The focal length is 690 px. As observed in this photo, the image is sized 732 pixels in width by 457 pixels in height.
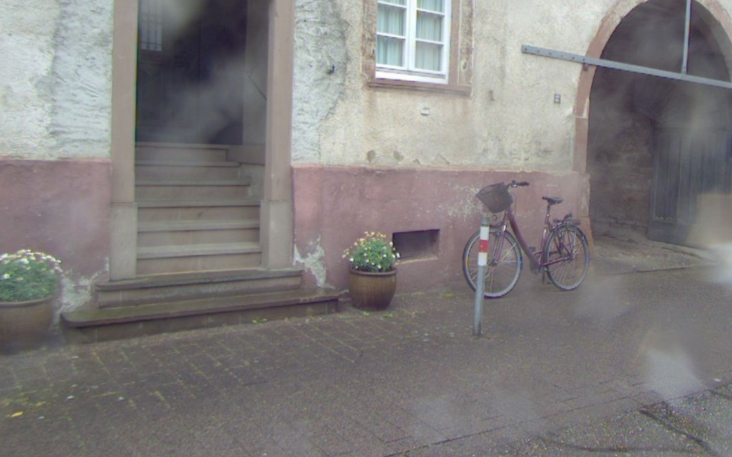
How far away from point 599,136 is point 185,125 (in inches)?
320

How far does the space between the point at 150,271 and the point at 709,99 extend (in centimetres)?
893

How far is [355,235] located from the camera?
6498 millimetres

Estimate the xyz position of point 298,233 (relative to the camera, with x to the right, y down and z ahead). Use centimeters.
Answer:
(-60, 4, 638)

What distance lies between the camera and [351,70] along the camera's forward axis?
6.53 meters

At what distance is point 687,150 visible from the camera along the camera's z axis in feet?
35.9

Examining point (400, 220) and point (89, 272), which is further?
point (400, 220)

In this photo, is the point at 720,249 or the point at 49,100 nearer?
the point at 49,100

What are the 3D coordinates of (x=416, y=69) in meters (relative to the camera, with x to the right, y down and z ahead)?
(0.52, -1.58, 7.09)

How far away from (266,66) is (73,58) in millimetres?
1549

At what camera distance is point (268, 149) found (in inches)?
246

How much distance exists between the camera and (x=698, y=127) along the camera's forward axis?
1075cm

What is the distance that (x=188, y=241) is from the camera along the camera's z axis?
6328 mm

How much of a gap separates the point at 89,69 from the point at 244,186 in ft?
7.00

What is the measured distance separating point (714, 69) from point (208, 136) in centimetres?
804

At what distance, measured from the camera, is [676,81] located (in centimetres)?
1111

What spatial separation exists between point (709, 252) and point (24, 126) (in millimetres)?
9474

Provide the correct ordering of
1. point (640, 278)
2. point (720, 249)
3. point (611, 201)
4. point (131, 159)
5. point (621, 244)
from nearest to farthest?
point (131, 159) → point (640, 278) → point (720, 249) → point (621, 244) → point (611, 201)

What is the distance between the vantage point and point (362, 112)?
21.6 ft

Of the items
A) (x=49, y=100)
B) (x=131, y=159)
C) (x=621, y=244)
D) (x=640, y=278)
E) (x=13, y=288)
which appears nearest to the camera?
(x=13, y=288)

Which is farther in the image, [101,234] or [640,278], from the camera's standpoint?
[640,278]

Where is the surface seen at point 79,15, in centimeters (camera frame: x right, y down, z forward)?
(-211, -153, 532)

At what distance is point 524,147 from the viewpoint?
7786 mm
